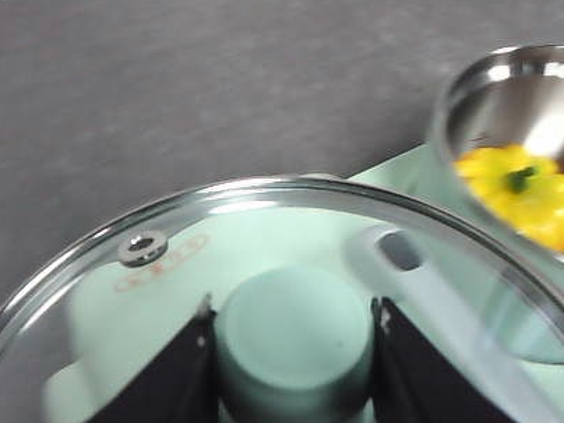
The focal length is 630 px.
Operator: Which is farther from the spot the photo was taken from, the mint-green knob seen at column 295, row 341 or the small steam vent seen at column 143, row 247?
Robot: The more distant is the small steam vent.
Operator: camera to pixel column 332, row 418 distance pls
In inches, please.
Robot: 4.2 in, roughly.
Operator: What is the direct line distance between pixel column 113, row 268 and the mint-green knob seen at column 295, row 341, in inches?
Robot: They're about 3.1 in apart.
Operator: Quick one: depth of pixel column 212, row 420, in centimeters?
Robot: Roughly 10.4 cm.
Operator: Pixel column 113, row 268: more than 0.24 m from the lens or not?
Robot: no
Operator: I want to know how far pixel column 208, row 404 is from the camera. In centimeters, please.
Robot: That's 10.0 cm.
